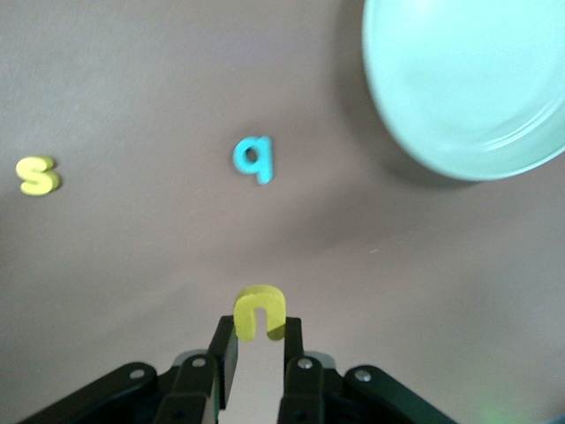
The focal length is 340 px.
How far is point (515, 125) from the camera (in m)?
0.256
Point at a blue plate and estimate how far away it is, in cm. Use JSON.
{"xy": [465, 74], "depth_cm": 24.1}
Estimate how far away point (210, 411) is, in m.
0.101
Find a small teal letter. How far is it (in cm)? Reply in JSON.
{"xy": [261, 167], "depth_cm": 23.7}
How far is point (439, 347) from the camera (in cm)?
32.4
